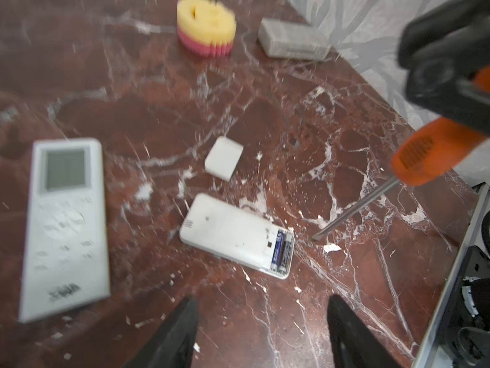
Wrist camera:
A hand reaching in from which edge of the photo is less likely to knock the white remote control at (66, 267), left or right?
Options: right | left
right
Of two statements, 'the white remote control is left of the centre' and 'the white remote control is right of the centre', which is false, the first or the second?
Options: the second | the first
the second
